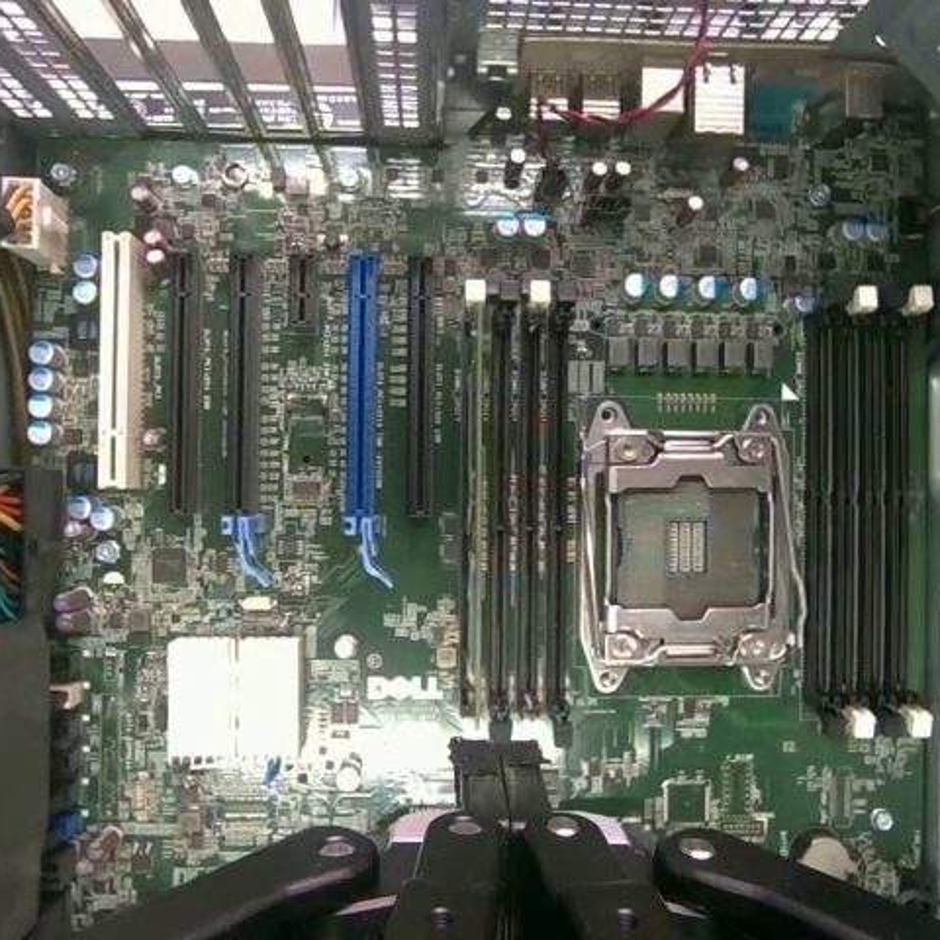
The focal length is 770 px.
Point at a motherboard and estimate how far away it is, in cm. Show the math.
Location: (472, 439)
Opposite edges: (67, 532), (922, 505)
Size in pixels = √((922 − 67)² + (532 − 505)²) = 855 px
Physical size ≈ 30.5 cm
Distance from the camera = focal length × physical size ÷ size in pixels = 770 × 30.5 ÷ 855 = 27.5 cm
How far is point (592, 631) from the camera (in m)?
0.276
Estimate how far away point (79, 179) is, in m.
0.272
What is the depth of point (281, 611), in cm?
27.3
